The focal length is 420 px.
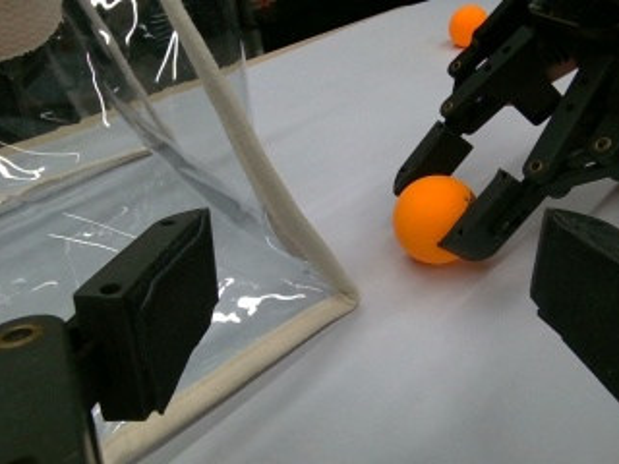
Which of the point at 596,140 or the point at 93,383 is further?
the point at 596,140

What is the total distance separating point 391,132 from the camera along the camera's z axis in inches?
12.32

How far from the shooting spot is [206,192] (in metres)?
0.29

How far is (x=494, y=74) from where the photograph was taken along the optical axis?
180 millimetres

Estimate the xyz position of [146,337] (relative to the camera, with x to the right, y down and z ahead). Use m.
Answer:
(-0.027, 0.018, 0.073)

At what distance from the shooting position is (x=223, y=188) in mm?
285

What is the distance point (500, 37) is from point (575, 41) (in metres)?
0.04

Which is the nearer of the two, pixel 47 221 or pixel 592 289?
pixel 592 289

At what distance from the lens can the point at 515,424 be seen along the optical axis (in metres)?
0.13

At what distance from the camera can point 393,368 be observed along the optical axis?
15.9 centimetres

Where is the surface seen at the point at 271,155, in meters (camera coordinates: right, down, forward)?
(-0.027, -0.056, 0.313)

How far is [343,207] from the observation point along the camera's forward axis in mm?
246

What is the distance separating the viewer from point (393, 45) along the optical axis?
1.597 feet

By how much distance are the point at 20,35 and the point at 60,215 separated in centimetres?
19.7

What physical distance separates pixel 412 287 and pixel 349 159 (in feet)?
0.42

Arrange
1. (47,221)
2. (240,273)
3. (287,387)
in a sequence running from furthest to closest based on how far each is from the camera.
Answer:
(47,221)
(240,273)
(287,387)

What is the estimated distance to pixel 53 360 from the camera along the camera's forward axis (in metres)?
0.06

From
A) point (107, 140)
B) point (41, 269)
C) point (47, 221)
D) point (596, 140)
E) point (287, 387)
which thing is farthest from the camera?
point (107, 140)

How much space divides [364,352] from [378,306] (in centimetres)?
2.5

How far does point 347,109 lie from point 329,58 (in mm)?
148

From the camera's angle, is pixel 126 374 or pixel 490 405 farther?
pixel 490 405

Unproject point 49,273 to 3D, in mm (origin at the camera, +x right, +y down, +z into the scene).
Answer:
(-144, 23, 244)

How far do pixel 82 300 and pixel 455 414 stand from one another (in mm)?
123
